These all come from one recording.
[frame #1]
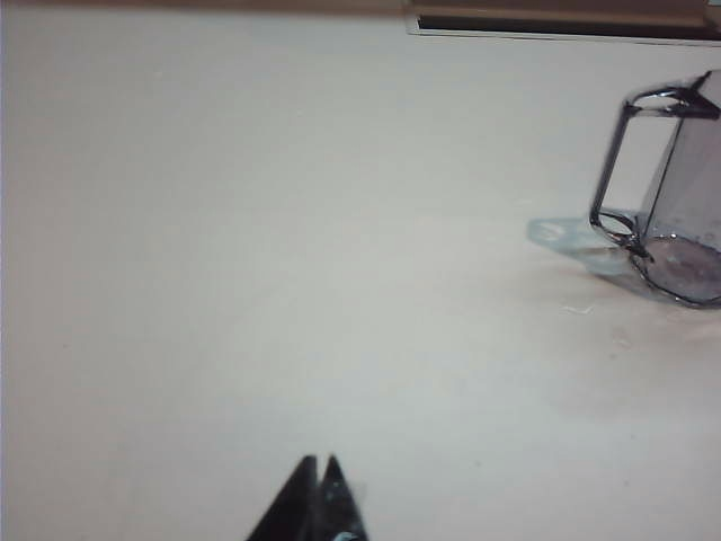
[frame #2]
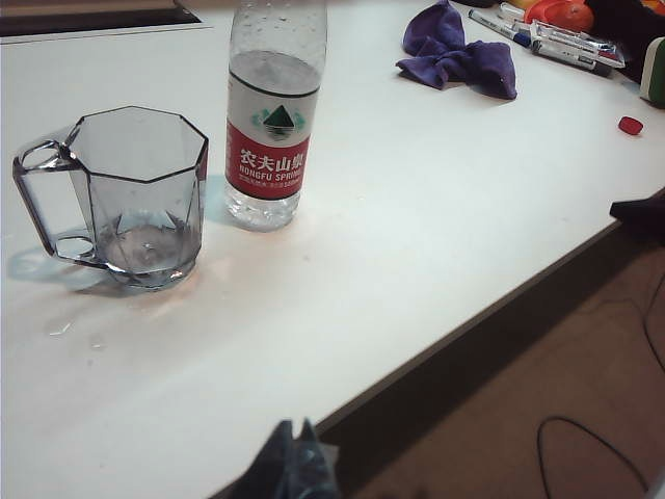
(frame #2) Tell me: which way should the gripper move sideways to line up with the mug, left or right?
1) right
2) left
2

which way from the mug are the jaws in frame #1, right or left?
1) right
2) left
2

